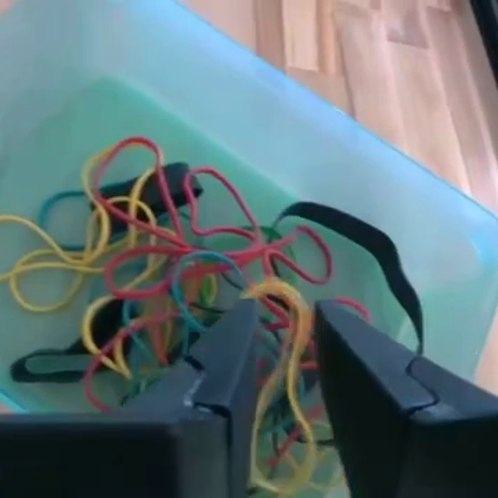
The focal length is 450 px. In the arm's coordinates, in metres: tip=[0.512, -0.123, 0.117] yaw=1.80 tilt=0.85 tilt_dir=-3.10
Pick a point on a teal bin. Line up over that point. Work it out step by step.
Teal bin: pixel (82, 74)
Where the gripper would land: (222, 398)
Gap right in the picture: about -0.092 m
Gap up in the picture: about 0.174 m
Picture right, in the arm's axes = (cos(yaw), sin(yaw)) = (cos(1.80), sin(1.80)) = (-0.227, 0.974)
Picture up, in the arm's axes = (-sin(yaw), cos(yaw)) = (-0.974, -0.227)
Move = gap right * picture right + gap up * picture up = -0.092 * (-0.227, 0.974) + 0.174 * (-0.974, -0.227) = (-0.149, -0.129) m
Target = tip + move = (0.512, -0.123) + (-0.149, -0.129) = (0.363, -0.252) m
Distance to move = sqrt((-0.149)^2 + (-0.129)^2) = 0.197 m
Lined up already (within 0.02 m)? 0.197 >= 0.02, so no
